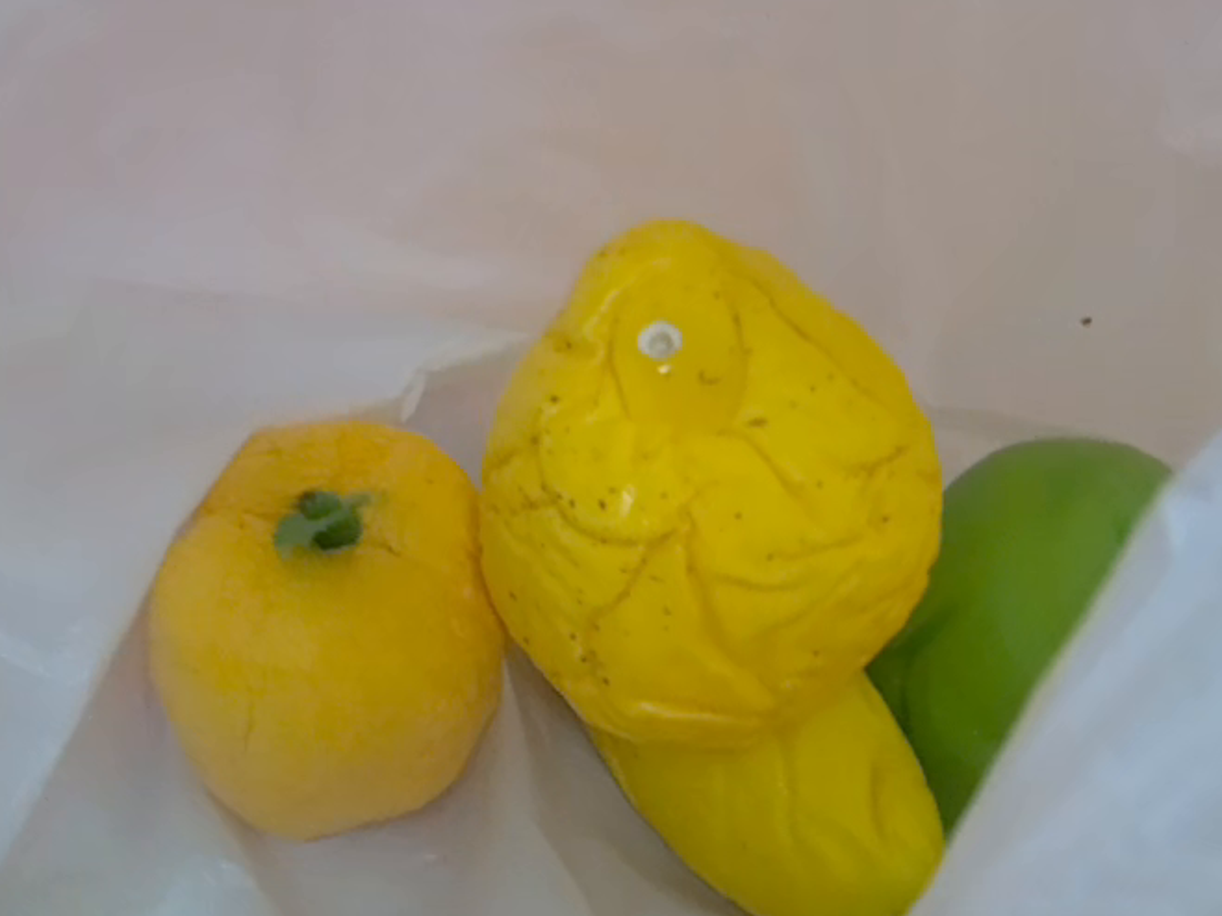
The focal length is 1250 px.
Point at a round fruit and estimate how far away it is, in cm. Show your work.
Pixel: (800, 820)
Edge pixels: (676, 850), (929, 795)
Apparent size = sqrt((929 - 676)^2 + (850 - 795)^2) = 259 px
Real size ≈ 4.2 cm
Distance from the camera = focal length * real size / apparent size = 1250 * 4.2 / 259 = 20.3 cm
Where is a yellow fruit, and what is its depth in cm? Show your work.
Pixel: (330, 651)
Edge pixels: (281, 428), (361, 824)
Apparent size = sqrt((361 - 281)^2 + (824 - 428)^2) = 404 px
Real size ≈ 6.7 cm
Distance from the camera = focal length * real size / apparent size = 1250 * 6.7 / 404 = 20.7 cm
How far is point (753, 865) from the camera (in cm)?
21.1
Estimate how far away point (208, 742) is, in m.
0.201
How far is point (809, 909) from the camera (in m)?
0.210
